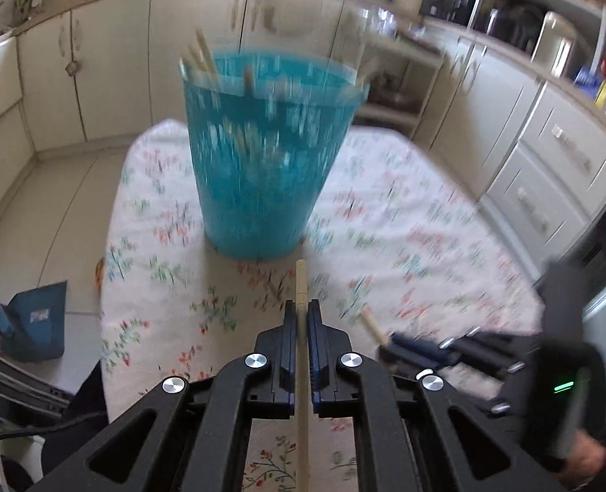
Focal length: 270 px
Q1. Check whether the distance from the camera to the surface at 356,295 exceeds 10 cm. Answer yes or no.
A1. yes

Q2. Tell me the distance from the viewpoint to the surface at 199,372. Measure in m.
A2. 0.161 m

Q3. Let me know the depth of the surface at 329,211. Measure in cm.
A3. 30.0 cm

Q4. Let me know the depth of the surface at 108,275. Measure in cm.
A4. 18.6 cm

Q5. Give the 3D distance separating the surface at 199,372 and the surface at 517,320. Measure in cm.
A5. 34.6 cm

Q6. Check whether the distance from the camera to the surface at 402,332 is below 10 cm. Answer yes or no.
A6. no

